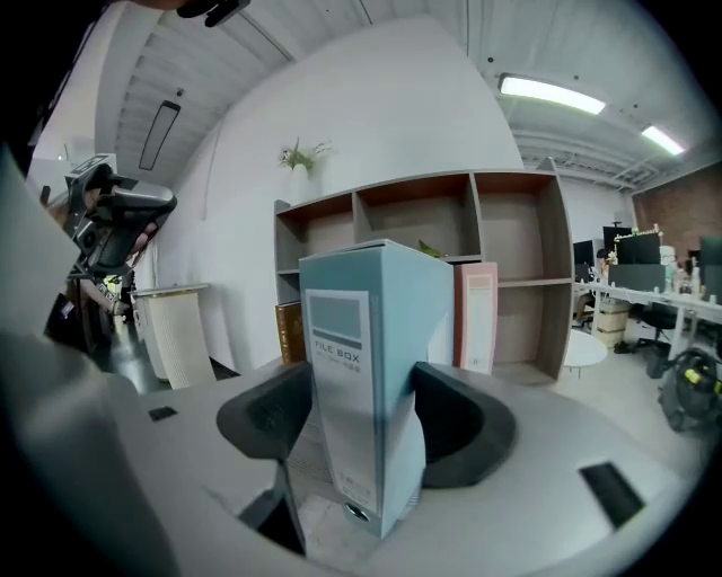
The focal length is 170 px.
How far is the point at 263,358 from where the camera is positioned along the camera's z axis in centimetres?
84.6

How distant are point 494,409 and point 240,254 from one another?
3.700 ft

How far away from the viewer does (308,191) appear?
1.909 ft

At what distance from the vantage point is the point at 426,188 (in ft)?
1.406

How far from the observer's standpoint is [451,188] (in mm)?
419

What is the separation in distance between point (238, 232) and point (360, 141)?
0.826m

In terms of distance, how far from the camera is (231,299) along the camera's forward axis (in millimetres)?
912

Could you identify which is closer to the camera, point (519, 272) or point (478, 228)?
point (478, 228)

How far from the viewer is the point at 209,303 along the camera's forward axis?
3.460 ft

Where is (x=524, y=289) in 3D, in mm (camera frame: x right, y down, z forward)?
(477, 19, 406)

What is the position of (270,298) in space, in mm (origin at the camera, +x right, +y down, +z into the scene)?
(-473, 76, 773)

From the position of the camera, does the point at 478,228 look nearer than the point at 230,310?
Yes

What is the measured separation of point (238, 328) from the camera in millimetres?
910

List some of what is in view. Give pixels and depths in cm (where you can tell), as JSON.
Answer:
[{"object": "light-blue file box", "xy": [363, 362]}, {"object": "brown book", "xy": [290, 333], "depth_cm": 52.8}, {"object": "small plant", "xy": [299, 159], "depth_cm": 55.1}, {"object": "white ribbed cylinder", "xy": [182, 335]}, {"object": "pink file box", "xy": [476, 317], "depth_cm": 24.5}]

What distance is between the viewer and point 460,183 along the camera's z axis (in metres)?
0.380

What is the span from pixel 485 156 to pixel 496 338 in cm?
59.3

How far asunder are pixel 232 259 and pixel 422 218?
1059 mm

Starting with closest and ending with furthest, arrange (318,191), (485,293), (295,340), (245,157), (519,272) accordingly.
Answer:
(485,293)
(519,272)
(295,340)
(318,191)
(245,157)
